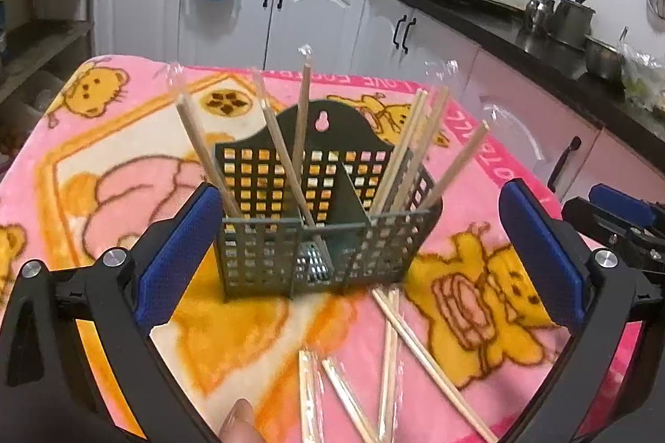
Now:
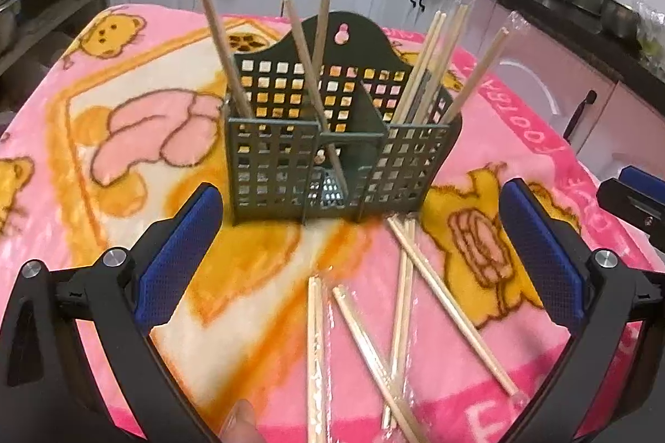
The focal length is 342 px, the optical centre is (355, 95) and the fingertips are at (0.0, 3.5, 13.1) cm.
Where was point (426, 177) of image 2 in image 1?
[409, 252]
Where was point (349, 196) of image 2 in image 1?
[334, 272]
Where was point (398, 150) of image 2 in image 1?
[379, 234]
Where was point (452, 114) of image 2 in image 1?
[433, 198]
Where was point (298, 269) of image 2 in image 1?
[288, 343]
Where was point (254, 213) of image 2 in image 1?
[244, 291]
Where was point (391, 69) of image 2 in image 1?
[372, 149]
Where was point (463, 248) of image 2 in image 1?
[446, 313]
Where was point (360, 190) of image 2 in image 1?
[345, 268]
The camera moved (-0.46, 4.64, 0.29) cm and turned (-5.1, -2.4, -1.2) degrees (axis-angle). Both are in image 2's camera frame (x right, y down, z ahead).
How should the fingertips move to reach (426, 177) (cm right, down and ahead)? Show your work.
Match in image 1: (409, 252)
Lens distortion: too large to triangulate
Depth by eye ~ 28.9 cm
Right of the camera ~ 6.2 cm
Down from the camera ~ 7.2 cm
Offset = (right, down, depth) - fingertips = (6.2, 7.2, 28.9) - (0.0, 3.5, 13.1) = (6.2, 3.7, 15.8) cm
Between the fingers? no
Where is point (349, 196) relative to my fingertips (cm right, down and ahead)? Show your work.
Match in image 1: (334, 272)
Lens distortion: too large to triangulate
Depth by eye ~ 27.9 cm
Right of the camera ~ -0.5 cm
Down from the camera ~ 8.5 cm
Offset = (right, down, depth) - fingertips = (-0.5, 8.5, 27.9) - (0.0, 3.5, 13.1) = (-0.5, 5.0, 14.8) cm
Between the fingers? no
